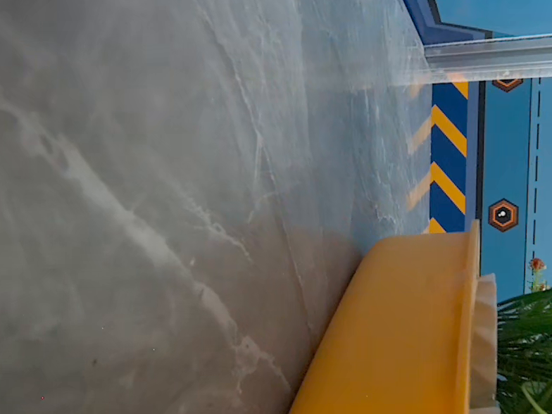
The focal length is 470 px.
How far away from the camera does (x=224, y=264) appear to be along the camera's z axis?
0.15m

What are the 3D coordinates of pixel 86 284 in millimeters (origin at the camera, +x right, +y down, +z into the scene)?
(-37, 15, 101)

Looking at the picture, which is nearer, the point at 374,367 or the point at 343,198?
the point at 374,367

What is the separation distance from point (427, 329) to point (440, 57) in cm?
60.2

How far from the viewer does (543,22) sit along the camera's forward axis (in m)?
0.57

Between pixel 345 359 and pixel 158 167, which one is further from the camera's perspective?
pixel 345 359

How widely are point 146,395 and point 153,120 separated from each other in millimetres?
62

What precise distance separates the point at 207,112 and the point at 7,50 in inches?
2.30

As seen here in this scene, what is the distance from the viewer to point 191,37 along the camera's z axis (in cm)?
13.2

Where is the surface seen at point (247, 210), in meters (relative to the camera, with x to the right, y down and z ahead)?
(-0.008, 0.002, 0.161)

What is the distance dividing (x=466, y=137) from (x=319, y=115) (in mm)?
575

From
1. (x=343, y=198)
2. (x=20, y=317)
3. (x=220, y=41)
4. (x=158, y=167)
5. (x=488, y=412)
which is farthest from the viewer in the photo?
(x=343, y=198)

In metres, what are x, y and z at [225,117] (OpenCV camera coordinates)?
(-0.014, -0.025, 0.148)

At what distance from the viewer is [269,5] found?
0.573 ft

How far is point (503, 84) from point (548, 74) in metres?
0.06

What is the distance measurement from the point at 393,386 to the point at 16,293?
0.423 feet

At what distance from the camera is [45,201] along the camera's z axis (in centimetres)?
9.3

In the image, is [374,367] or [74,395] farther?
[374,367]

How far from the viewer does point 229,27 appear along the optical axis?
0.492 feet

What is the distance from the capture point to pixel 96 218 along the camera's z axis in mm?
103

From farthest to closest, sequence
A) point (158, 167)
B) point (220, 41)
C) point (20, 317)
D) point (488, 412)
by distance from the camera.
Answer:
point (488, 412) → point (220, 41) → point (158, 167) → point (20, 317)

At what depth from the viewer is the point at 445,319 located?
0.19 metres

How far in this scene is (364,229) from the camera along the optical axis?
0.30 m
